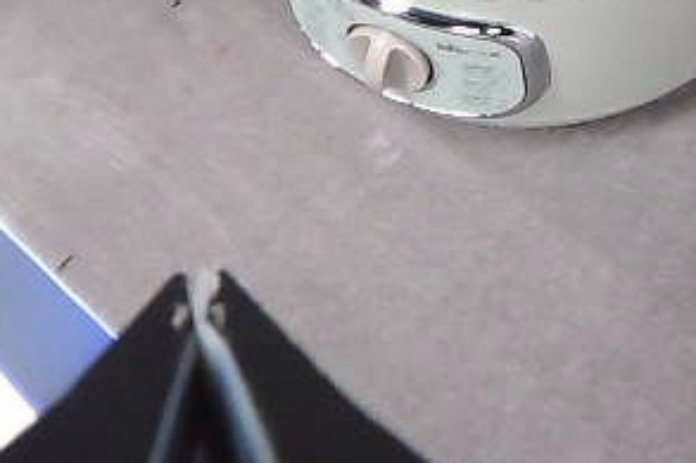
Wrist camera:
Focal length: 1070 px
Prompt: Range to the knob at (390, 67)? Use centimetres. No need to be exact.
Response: Approx. 46 cm.

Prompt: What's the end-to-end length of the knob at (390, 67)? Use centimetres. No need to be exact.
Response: Approx. 4 cm.

